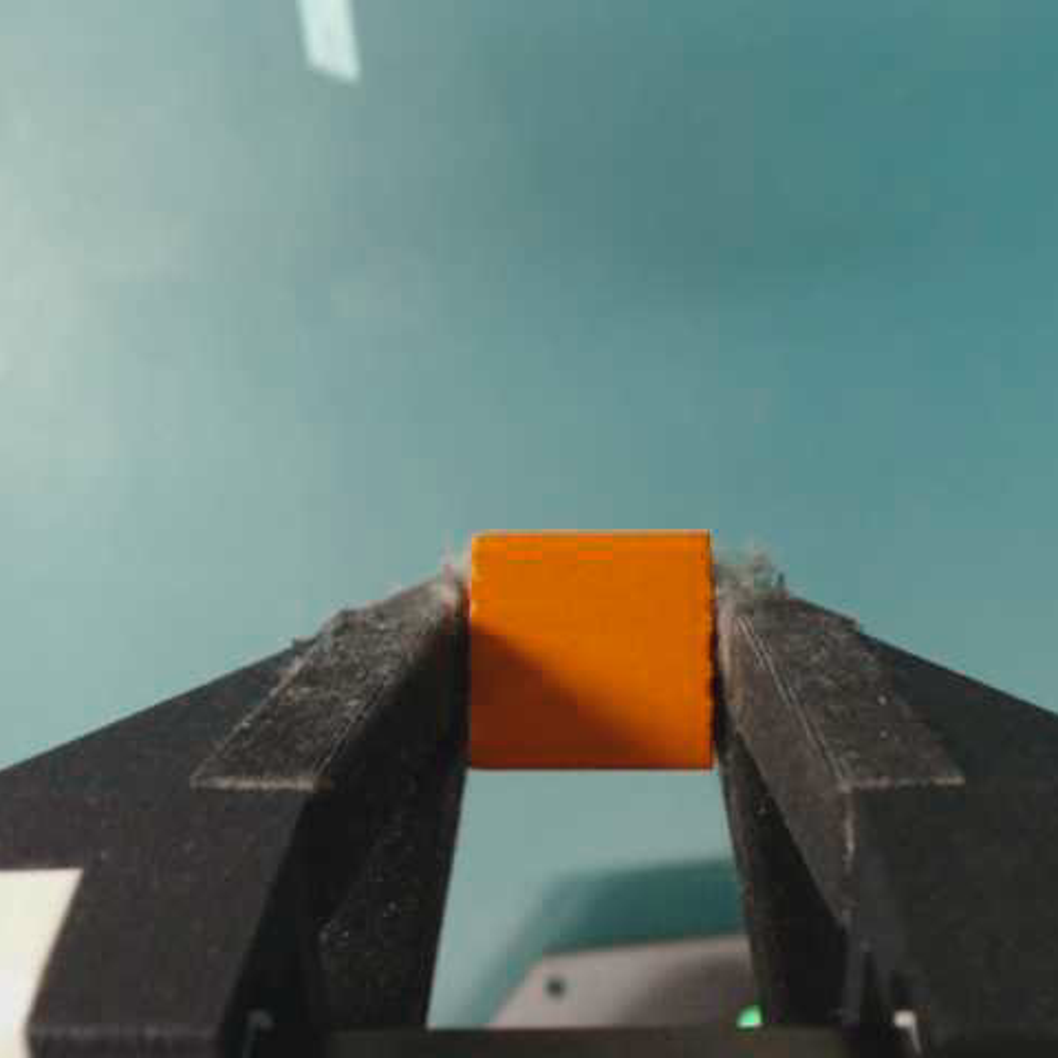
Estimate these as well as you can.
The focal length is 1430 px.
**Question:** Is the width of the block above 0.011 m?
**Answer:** Yes.

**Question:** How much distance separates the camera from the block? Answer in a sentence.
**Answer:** The block lies at roughly 0.137 m from the camera.

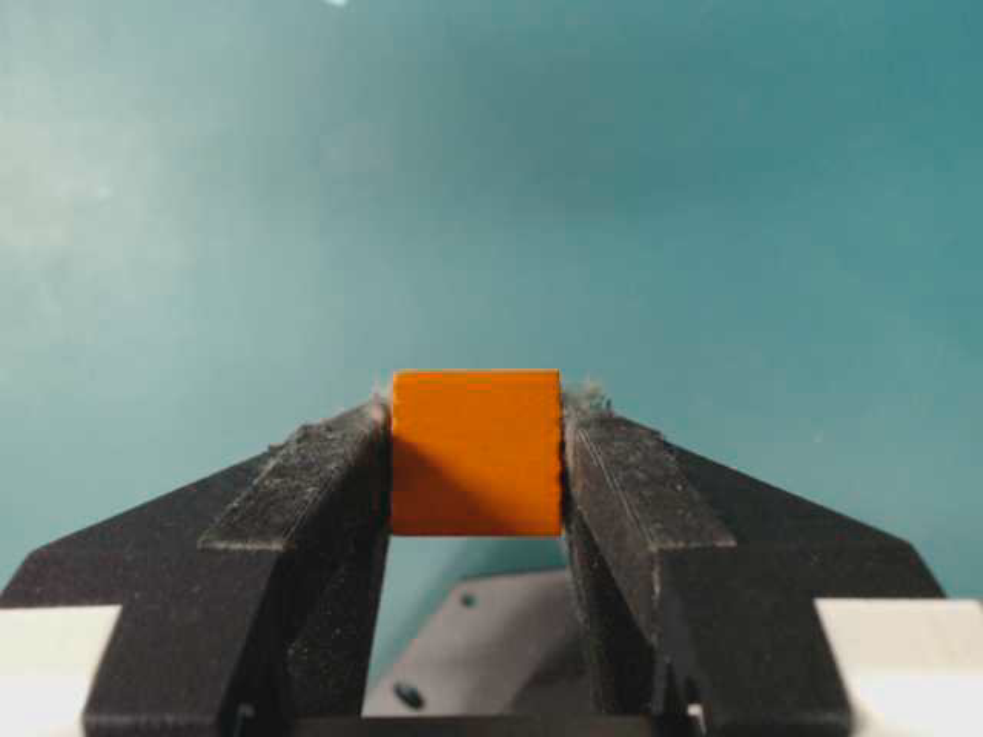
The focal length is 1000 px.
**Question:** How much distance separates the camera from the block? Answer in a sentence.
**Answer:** The block lies at roughly 0.141 m from the camera.

